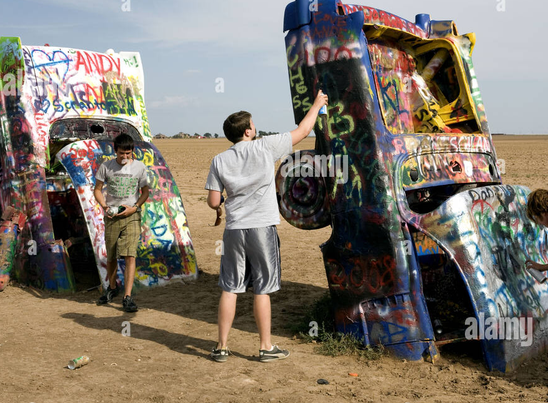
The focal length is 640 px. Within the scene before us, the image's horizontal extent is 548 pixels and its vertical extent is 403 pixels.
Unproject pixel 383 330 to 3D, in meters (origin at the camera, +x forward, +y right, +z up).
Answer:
(5.21, 0.89, -1.06)

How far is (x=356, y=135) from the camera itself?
5.24 metres

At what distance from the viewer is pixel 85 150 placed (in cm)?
786

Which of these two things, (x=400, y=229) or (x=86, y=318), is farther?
(x=86, y=318)

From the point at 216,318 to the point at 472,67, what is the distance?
3648 millimetres

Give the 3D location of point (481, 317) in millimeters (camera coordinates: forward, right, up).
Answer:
(4781, 1571, -876)

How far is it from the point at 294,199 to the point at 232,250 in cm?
87

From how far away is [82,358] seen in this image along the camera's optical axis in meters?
5.35

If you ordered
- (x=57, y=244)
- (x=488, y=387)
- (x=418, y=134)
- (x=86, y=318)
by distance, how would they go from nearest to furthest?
(x=488, y=387) < (x=418, y=134) < (x=86, y=318) < (x=57, y=244)

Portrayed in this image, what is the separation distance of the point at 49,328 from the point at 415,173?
12.6 feet

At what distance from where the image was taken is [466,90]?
6342mm

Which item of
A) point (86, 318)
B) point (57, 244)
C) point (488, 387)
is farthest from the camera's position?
point (57, 244)

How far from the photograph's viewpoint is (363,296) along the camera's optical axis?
17.3 feet

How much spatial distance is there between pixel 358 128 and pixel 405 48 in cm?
167

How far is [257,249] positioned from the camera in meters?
5.02

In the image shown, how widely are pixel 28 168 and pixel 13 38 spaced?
1661mm

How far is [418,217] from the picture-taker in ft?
16.5

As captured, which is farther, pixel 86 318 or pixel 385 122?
pixel 86 318

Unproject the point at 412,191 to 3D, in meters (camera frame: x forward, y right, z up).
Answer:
(6.64, 1.45, 0.10)

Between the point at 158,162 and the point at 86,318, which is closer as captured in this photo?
the point at 86,318

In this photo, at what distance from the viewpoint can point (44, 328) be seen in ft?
21.2

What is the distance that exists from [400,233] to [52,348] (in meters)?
3.23

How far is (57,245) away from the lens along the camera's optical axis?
7.95m
